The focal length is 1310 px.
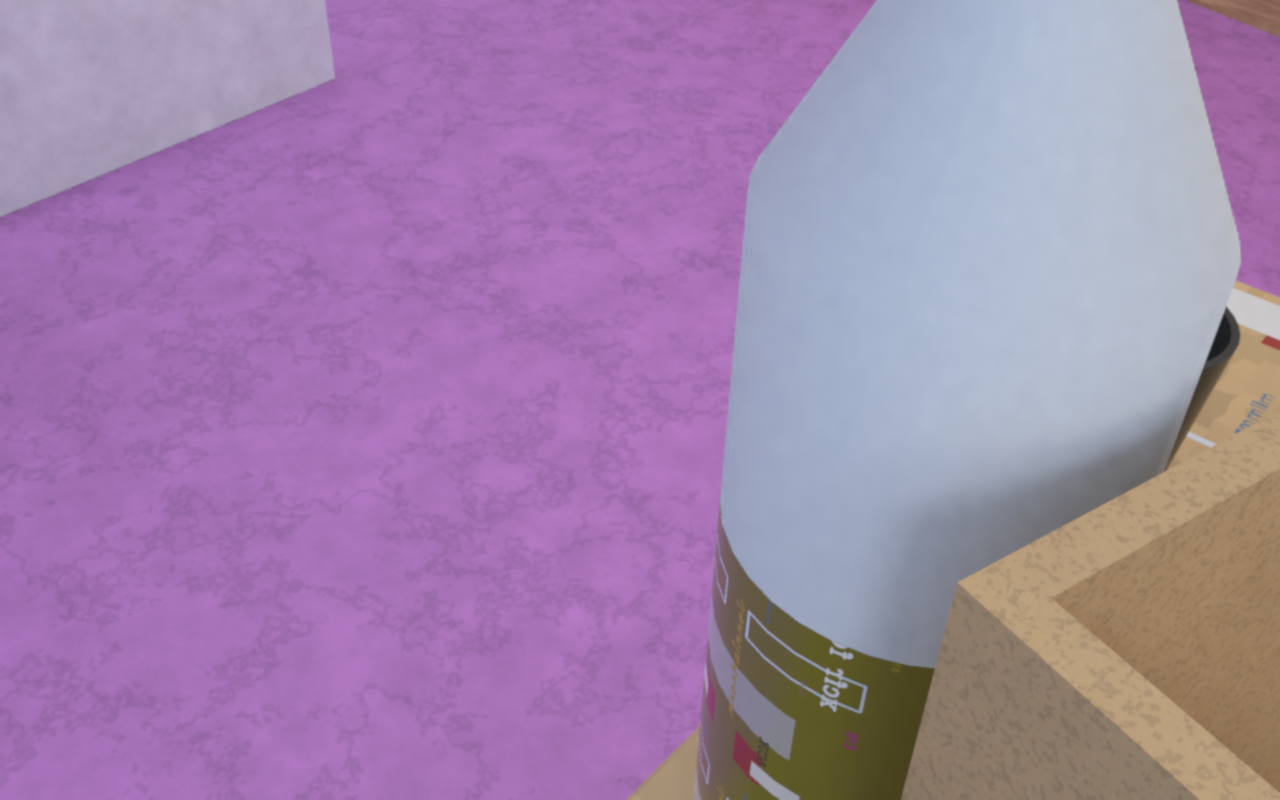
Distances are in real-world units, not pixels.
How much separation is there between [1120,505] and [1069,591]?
2.0cm

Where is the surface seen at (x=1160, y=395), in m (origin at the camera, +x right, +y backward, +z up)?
(0.088, -0.221, 0.001)

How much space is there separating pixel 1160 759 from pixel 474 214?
1.863 metres

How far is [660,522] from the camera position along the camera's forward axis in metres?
1.472

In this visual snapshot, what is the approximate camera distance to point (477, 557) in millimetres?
1423

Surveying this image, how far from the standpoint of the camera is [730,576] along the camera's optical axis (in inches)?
11.12

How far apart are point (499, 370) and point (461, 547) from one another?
31.5 centimetres

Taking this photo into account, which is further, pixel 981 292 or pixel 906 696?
pixel 906 696

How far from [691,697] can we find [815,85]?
3.630ft

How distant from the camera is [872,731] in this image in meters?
0.271

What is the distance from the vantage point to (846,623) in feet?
0.837

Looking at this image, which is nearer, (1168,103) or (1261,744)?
(1168,103)

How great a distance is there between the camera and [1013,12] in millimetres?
197

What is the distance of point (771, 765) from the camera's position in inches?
11.63

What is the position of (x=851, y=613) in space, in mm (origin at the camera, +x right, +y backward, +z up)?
(41, -253, -41)

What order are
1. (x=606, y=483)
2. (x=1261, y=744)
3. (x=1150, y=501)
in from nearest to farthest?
1. (x=1150, y=501)
2. (x=1261, y=744)
3. (x=606, y=483)

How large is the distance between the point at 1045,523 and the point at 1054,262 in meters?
0.052

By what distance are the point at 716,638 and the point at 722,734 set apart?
0.086 ft

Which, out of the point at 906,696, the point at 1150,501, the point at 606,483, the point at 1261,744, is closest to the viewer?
the point at 1150,501

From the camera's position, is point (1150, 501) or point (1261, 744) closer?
point (1150, 501)

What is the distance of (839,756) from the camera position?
0.279m

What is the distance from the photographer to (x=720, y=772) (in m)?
0.320

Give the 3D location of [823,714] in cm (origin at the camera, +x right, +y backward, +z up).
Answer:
(3.8, -27.4, -6.6)
